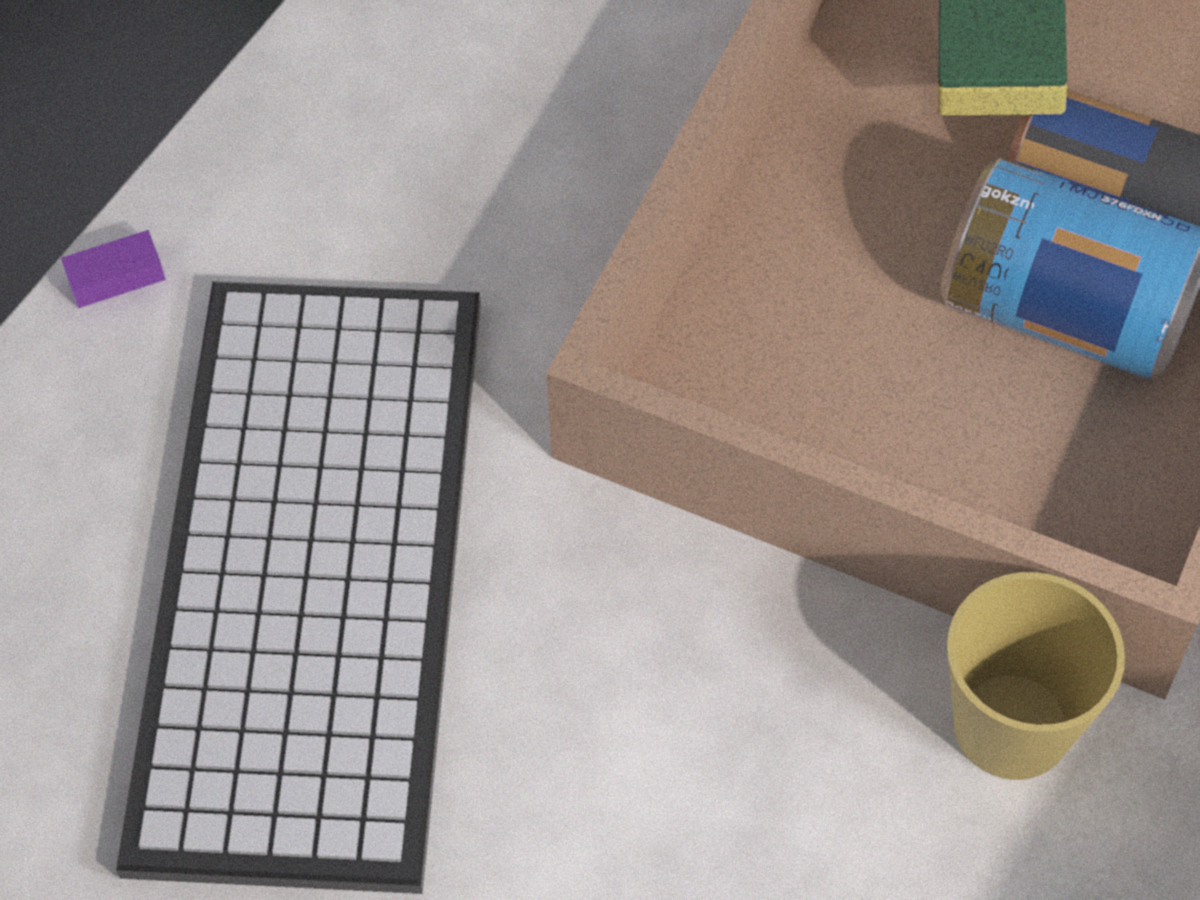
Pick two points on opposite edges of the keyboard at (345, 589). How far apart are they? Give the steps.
Actual size ≈ 13.1 cm
Opposite edges: (164, 572), (451, 600)
Size in the image = √((451 - 164)² + (600 - 572)²) = 288 px
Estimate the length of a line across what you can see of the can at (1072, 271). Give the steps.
Actual size ≈ 7.2 cm
Opposite edges: (1047, 341), (1102, 193)
Size in the image = √((1102 - 1047)² + (341 - 193)²) = 158 px
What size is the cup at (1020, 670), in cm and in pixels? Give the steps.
Actual size ≈ 8.8 cm
Opposite edges: (959, 744), (1086, 591)
Size in the image = √((1086 - 959)² + (744 - 591)²) = 199 px
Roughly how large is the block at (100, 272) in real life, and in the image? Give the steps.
Actual size ≈ 4.4 cm
Opposite edges: (69, 283), (157, 254)
Size in the image = √((157 - 69)² + (283 - 254)²) = 93 px
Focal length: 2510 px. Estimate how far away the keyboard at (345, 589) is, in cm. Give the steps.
Depth = focal length · actual size / size in the image = 2510 · 13.1 / 288 = 114.2 cm
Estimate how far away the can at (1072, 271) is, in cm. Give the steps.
Depth = focal length · actual size / size in the image = 2510 · 7.2 / 158 = 114.4 cm
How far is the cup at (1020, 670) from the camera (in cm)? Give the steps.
Depth = focal length · actual size / size in the image = 2510 · 8.8 / 199 = 111.0 cm
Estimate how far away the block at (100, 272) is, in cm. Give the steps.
Depth = focal length · actual size / size in the image = 2510 · 4.4 / 93 = 118.8 cm
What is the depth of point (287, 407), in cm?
117.6
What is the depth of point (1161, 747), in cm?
109.9
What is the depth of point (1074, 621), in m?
1.066
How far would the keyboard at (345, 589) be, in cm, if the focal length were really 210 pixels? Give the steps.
Depth = focal length · actual size / size in the image = 210 · 13.1 / 288 = 9.6 cm
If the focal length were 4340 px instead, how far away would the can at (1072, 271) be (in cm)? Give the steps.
Depth = focal length · actual size / size in the image = 4340 · 7.2 / 158 = 197.8 cm
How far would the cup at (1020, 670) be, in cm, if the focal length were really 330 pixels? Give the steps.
Depth = focal length · actual size / size in the image = 330 · 8.8 / 199 = 14.6 cm
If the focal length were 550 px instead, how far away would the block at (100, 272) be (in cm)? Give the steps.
Depth = focal length · actual size / size in the image = 550 · 4.4 / 93 = 26.0 cm
